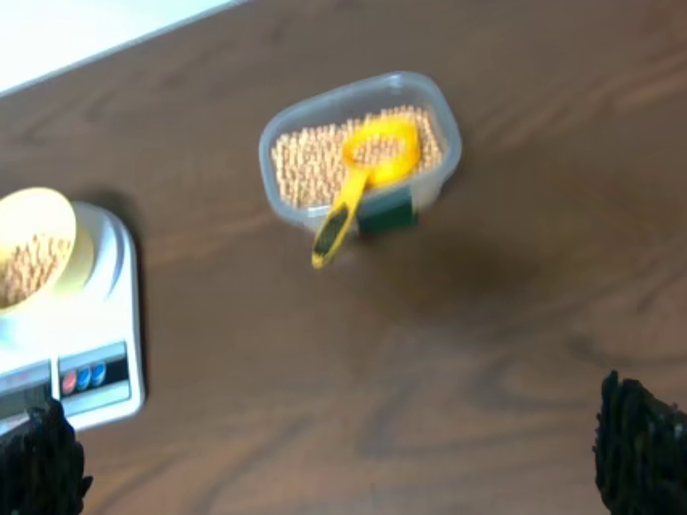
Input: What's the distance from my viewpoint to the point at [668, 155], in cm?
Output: Around 44.0 cm
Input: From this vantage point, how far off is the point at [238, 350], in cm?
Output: Around 44.0 cm
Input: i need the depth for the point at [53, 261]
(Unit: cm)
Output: Around 46.1 cm
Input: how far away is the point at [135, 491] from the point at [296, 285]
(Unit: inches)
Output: Around 8.2 in
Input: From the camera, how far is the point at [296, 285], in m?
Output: Around 0.457 m
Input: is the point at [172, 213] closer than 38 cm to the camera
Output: No
